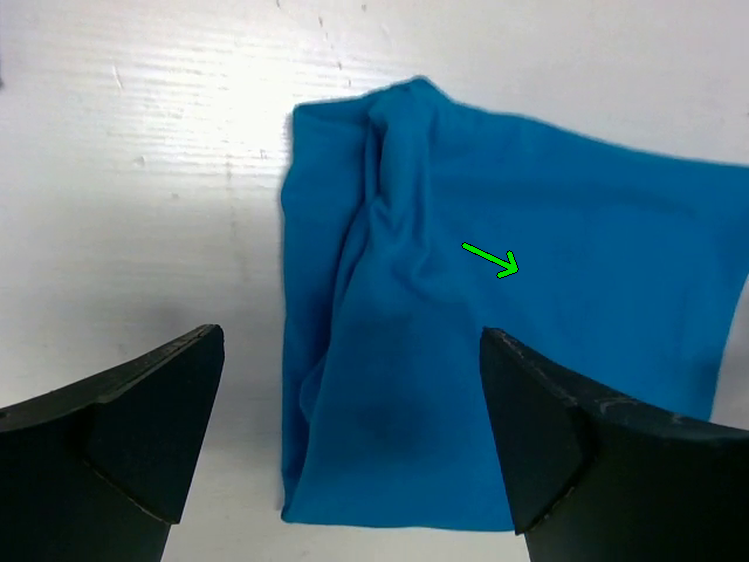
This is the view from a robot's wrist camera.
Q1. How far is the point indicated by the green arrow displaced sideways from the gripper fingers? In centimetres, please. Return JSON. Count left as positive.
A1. {"left_cm": -7.6}

